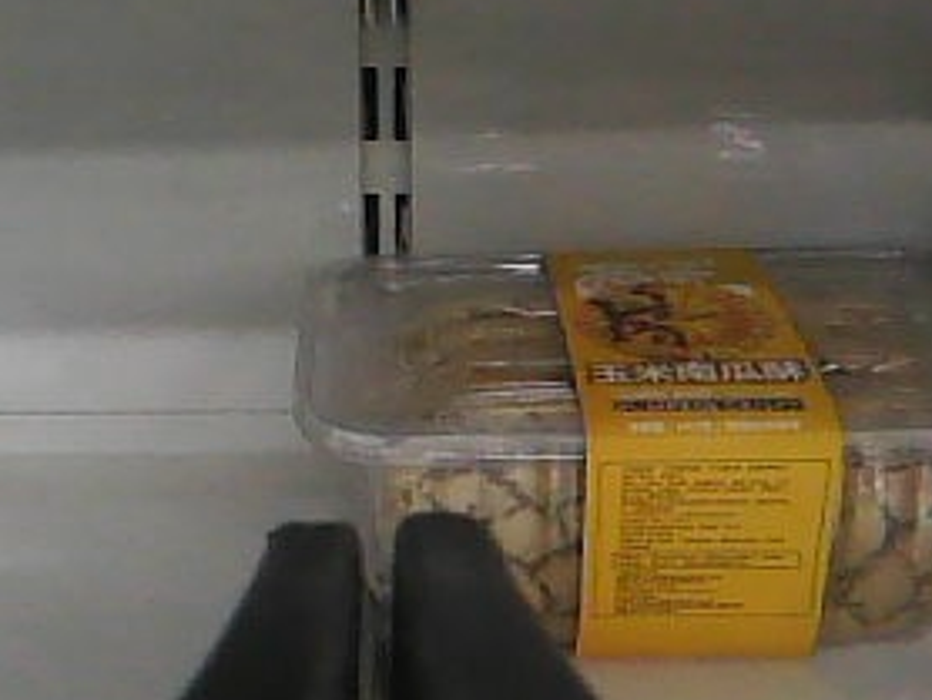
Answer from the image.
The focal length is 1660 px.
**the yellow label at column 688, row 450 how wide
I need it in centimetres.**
7.3 cm.

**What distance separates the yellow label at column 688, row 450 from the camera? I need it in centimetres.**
47.4 cm.

